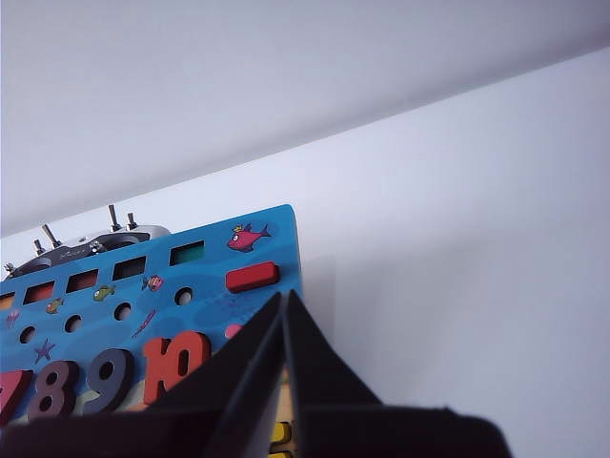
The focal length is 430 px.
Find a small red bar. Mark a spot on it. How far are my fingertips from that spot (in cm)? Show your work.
Where the fingertips would meet: pixel (284, 304), depth ≈ 13.7 cm
Small red bar: pixel (254, 277), depth ≈ 26.3 cm
Forward = object depth − fingertip depth = 26.3 − 13.7 = 12.6 cm
Right of the fingertips ≈ -2.6 cm
Down from the fingertips ≈ 0.5 cm
Total distance = √(forward² + right² + down²) = √(12.6² + (-2.6)² + 0.5²) = 12.9 cm
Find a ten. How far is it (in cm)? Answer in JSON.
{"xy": [176, 363], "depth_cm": 24.6}
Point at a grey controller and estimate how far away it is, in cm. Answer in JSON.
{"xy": [91, 246], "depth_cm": 34.3}
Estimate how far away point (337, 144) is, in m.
0.524
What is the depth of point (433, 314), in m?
0.276
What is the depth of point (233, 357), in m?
0.099
